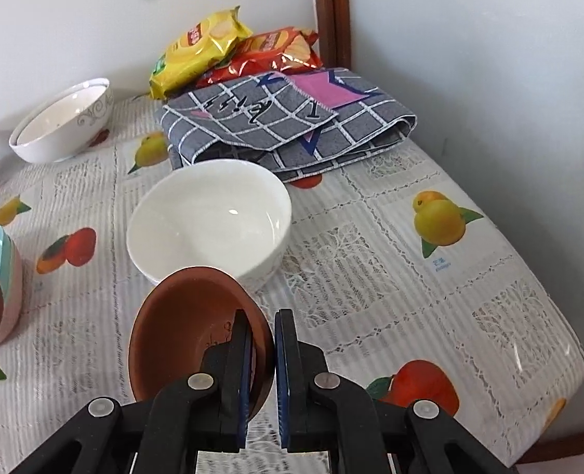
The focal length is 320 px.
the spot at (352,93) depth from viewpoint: 14.2 inches.
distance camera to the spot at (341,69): 16.3 inches.
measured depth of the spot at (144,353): 4.7 inches.
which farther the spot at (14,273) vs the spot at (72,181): The spot at (72,181).
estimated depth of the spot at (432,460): 2.0 inches.
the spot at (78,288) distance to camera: 9.9 inches.
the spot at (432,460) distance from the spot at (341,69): 18.3 inches.
